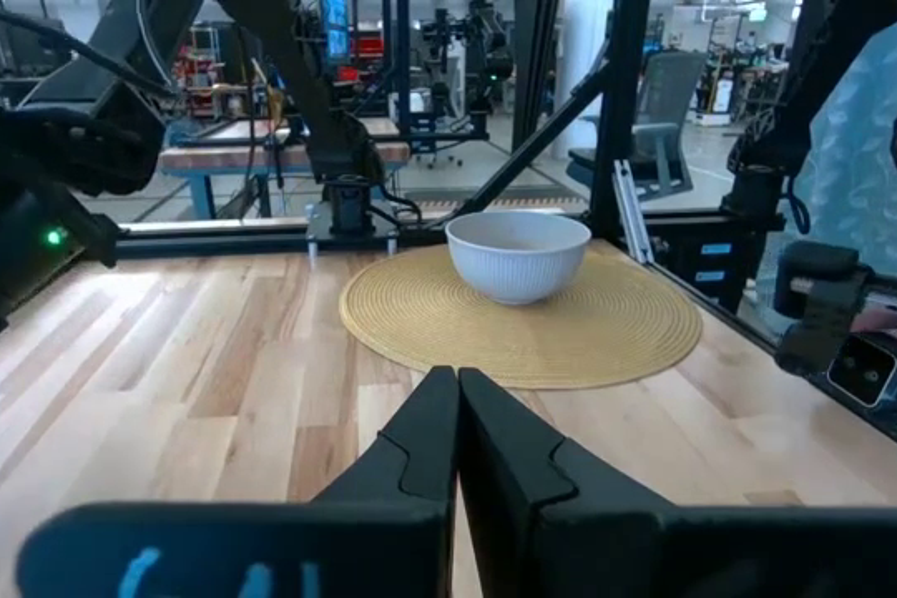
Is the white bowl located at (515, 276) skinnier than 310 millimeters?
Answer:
Yes
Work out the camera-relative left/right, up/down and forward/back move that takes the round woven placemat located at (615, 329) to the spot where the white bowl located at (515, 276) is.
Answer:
97 millimeters to the left; 52 millimeters up; 6 millimeters forward
